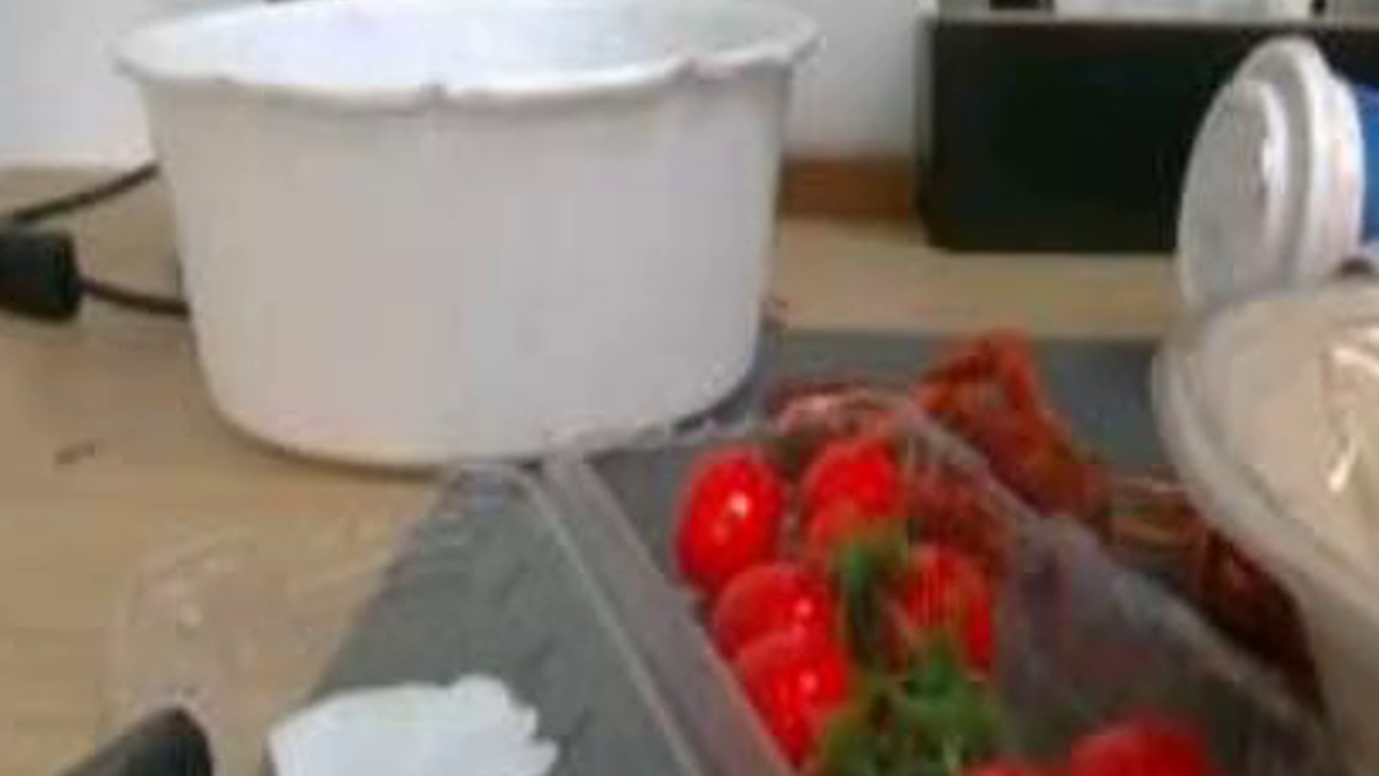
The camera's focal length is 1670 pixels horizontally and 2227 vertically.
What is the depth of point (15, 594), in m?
0.433
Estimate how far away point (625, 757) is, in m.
0.318
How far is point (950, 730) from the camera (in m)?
0.325
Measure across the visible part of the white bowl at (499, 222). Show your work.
Actual span ≈ 18.3 cm
Edge pixels: (179, 231), (771, 215)
Span in pixels = √((771 − 179)² + (231 − 215)²) = 592 px
